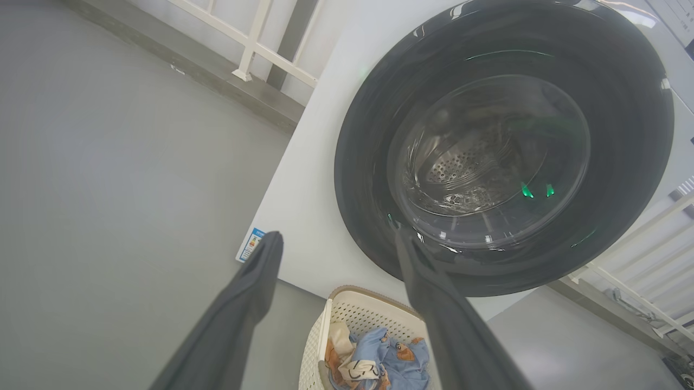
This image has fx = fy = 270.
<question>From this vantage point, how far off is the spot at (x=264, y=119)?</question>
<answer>That's 113.9 cm.</answer>
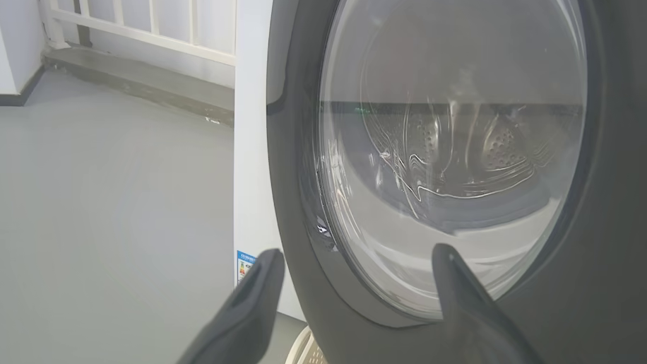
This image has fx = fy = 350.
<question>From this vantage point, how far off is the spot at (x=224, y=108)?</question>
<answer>That's 137.9 cm.</answer>
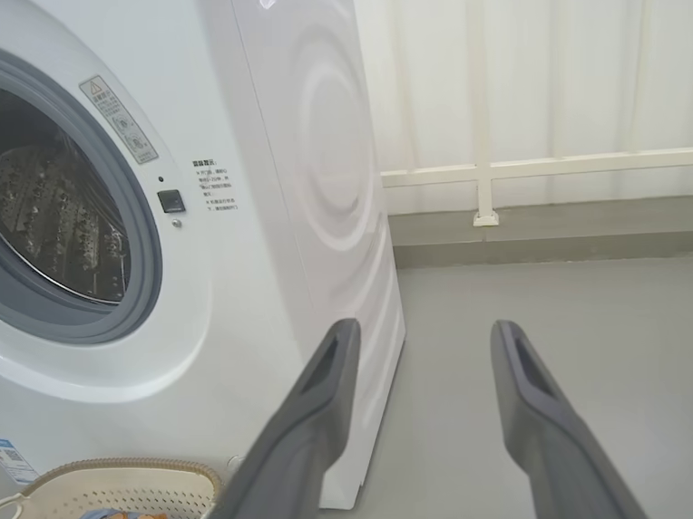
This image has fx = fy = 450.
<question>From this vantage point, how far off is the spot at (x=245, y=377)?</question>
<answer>That's 50.7 cm.</answer>
